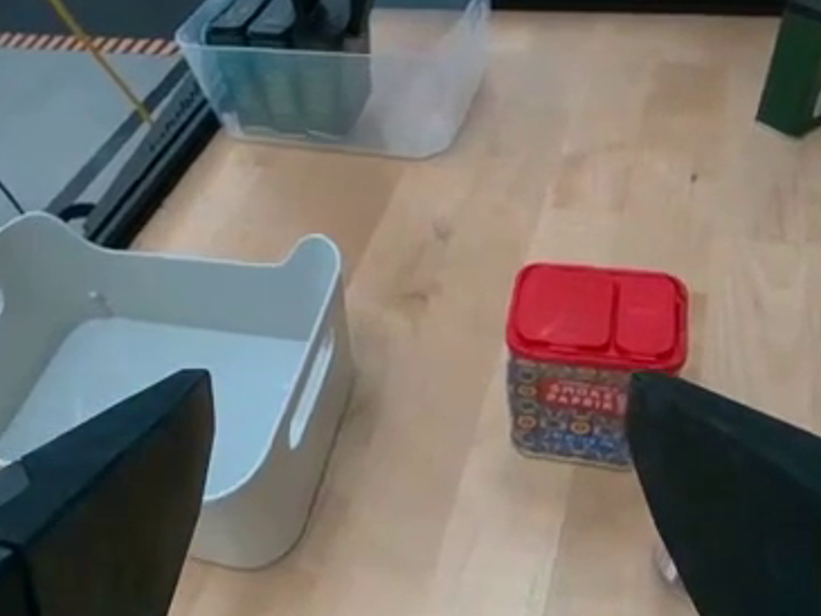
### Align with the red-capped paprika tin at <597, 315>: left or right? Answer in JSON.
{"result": "right"}

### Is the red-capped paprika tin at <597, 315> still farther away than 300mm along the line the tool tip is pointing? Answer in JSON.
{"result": false}

